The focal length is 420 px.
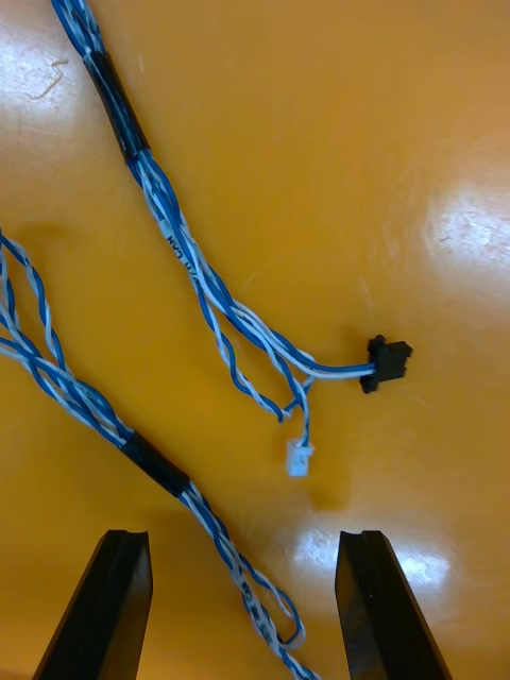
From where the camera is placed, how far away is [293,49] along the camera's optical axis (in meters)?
0.084

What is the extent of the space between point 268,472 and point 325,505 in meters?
0.019

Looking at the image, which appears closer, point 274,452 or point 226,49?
point 226,49

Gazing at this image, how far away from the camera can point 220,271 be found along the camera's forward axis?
3.76 inches

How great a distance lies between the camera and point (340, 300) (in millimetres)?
99

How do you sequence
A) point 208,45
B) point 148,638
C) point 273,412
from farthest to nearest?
point 148,638
point 273,412
point 208,45

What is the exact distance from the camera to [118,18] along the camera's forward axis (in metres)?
0.081

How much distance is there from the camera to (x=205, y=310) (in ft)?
0.312

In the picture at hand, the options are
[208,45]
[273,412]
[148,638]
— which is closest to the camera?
[208,45]

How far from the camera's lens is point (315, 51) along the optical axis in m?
0.084

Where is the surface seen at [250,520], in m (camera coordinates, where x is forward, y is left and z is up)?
(0.115, -0.001, -0.050)

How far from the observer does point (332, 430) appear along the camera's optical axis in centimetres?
10.8

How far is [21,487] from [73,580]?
1.32 inches

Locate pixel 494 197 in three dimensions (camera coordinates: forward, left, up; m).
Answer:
(0.093, -0.056, 0.032)

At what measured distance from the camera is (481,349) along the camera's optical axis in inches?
4.07

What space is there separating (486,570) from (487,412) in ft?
0.171

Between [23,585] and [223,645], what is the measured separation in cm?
6.2

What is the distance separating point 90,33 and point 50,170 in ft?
0.089

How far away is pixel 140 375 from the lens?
102 mm

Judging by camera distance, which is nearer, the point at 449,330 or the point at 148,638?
the point at 449,330

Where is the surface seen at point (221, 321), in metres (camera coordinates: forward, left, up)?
(0.098, 0.006, 0.004)

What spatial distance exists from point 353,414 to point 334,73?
0.078m
